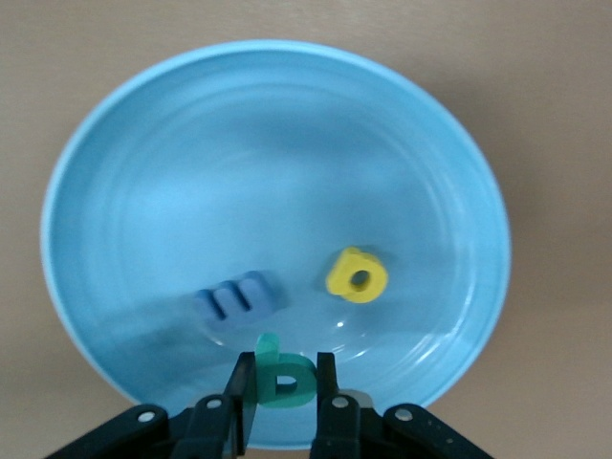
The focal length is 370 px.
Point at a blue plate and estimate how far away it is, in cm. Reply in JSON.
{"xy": [269, 154], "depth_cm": 15.7}
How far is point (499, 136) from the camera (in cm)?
15.9
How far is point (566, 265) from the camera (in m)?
0.184
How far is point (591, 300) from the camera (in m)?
0.192
